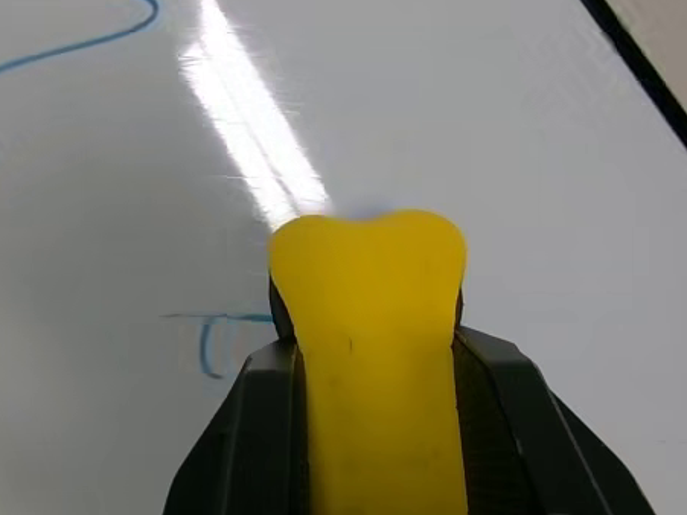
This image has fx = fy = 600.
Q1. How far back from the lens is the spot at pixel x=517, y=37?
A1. ~0.145 meters

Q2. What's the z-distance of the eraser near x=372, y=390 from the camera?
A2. ~0.088 meters

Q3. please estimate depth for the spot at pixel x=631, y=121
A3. ~0.144 meters

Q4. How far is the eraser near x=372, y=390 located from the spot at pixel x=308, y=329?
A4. ~0.013 meters

